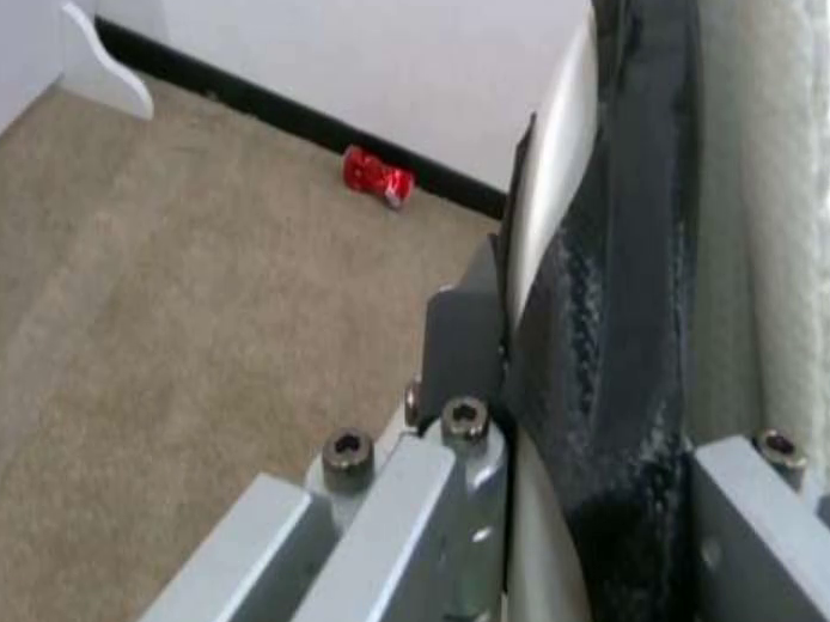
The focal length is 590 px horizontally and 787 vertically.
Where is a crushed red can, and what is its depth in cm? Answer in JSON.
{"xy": [377, 177], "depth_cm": 110.6}
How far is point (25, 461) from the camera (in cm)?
62.3
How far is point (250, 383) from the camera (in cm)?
78.6
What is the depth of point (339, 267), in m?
0.975
